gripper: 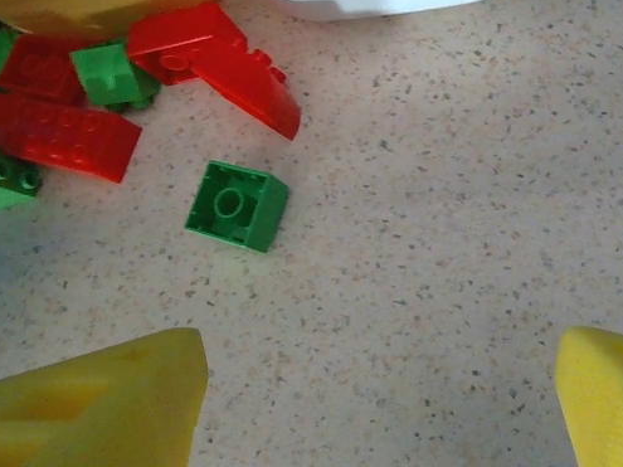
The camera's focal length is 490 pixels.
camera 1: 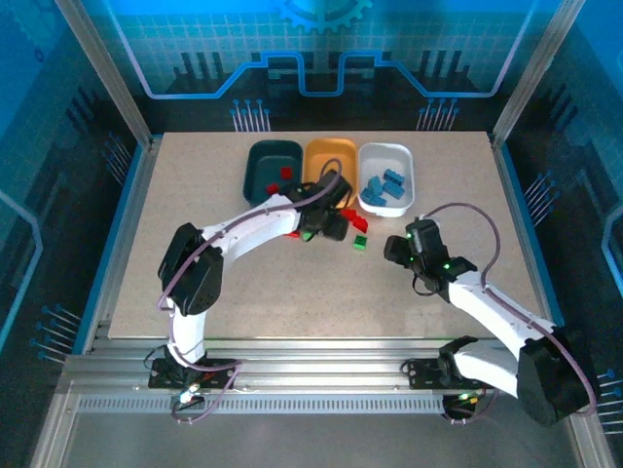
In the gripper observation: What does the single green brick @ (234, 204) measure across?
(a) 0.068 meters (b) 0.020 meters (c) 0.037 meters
c
